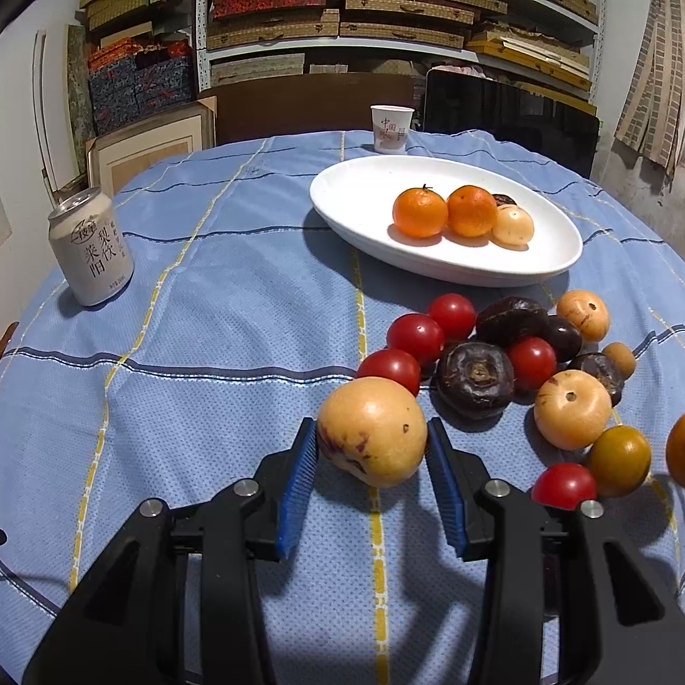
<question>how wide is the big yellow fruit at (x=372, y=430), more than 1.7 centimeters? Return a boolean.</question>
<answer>true</answer>
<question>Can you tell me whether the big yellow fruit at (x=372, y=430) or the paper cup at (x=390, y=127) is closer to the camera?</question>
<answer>the big yellow fruit</answer>
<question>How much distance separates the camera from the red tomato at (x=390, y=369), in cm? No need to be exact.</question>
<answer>15 centimeters</answer>
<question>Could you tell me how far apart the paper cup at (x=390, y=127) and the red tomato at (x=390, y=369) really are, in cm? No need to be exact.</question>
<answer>47 centimeters</answer>
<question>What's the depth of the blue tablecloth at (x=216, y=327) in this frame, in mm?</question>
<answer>190 millimeters</answer>
